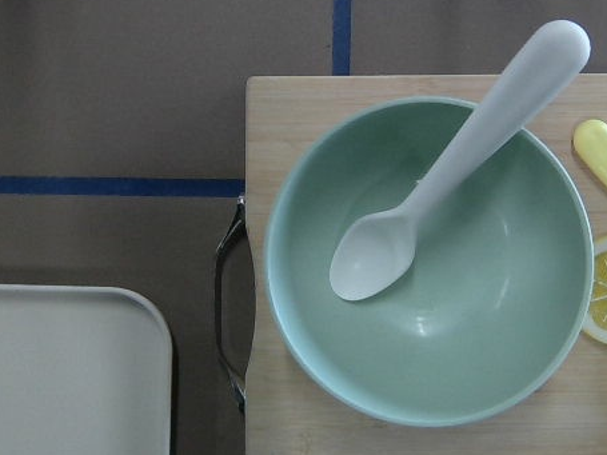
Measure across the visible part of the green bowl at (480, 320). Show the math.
Physical span ≈ 13.5 cm
Edges: (421, 424), (438, 99)
Span in pixels = √((438 − 421)² + (424 − 99)²) = 325 px
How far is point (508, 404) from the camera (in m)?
0.250
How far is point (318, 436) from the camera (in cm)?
32.6
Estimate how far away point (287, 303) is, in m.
0.267
